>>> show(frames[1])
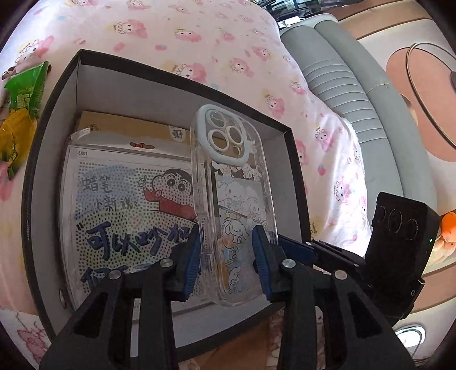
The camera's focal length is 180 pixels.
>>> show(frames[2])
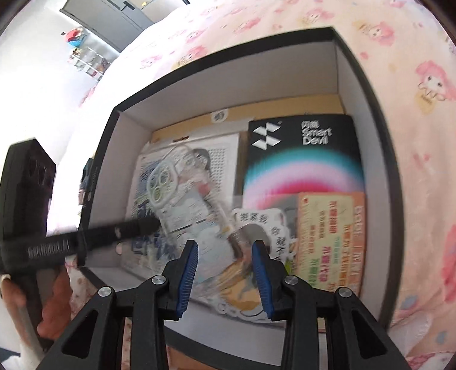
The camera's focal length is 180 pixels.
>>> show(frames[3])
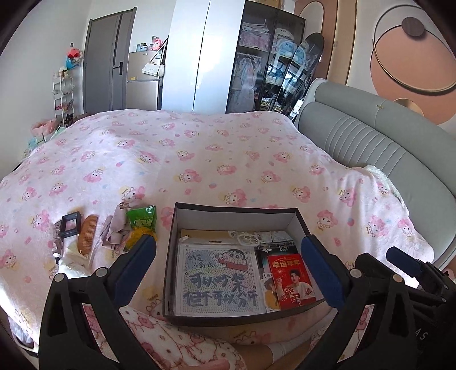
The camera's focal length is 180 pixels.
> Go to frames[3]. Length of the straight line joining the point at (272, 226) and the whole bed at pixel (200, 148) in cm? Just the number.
54
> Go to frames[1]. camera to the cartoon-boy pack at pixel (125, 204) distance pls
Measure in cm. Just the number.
15
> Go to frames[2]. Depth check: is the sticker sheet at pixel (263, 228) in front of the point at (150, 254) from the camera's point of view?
yes
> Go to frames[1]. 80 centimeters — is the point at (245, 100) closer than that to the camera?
yes
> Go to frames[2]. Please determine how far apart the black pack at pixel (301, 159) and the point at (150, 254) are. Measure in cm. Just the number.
19
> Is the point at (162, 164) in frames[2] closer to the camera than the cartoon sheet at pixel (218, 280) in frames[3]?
yes
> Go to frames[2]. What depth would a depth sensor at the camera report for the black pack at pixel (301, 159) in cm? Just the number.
15
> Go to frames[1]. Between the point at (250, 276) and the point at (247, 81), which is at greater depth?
point at (247, 81)
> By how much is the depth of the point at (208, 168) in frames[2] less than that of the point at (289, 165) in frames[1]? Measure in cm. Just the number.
8
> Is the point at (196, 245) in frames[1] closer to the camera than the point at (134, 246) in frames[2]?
yes
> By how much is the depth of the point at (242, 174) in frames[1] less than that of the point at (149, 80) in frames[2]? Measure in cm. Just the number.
28
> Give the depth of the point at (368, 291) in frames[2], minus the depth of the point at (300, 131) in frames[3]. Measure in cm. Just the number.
-128
